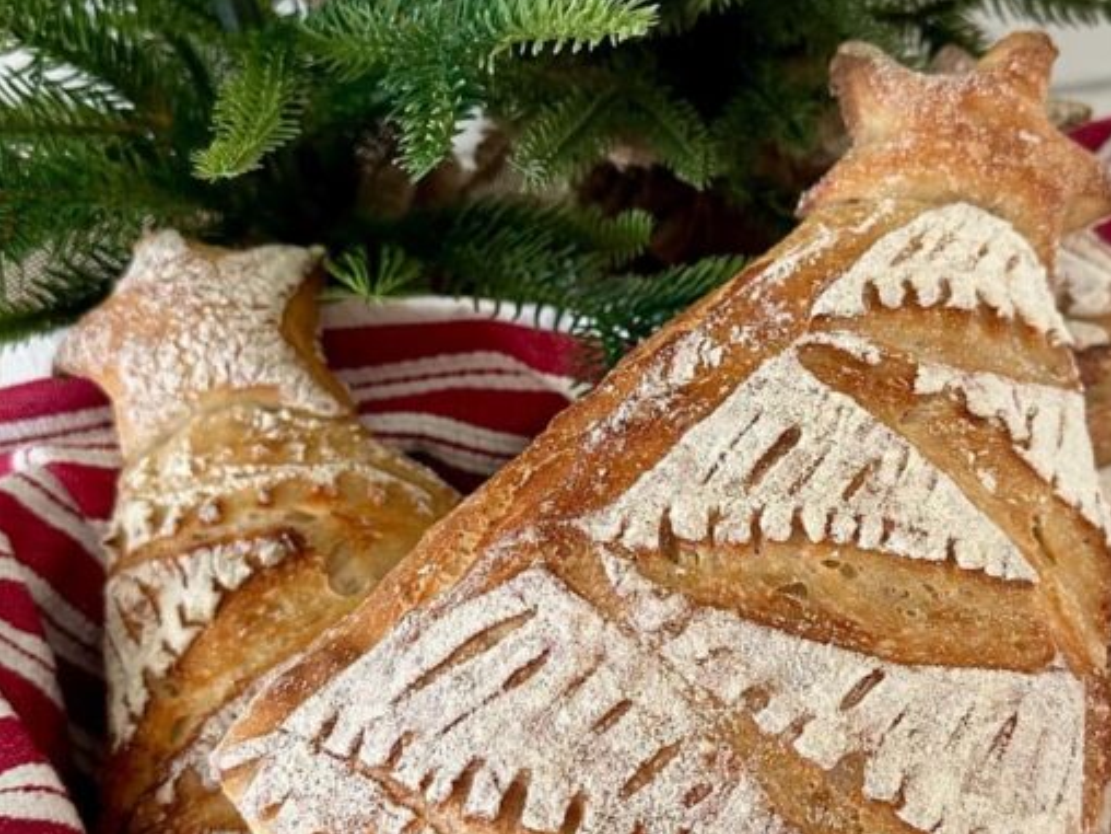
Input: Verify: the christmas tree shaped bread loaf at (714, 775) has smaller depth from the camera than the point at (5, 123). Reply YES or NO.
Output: YES
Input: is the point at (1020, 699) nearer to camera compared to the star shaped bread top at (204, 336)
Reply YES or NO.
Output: YES
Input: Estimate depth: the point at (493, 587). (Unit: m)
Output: 0.433
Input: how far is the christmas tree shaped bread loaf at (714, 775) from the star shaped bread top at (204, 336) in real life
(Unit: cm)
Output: 17.7
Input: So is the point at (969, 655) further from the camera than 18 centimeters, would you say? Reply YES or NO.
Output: YES
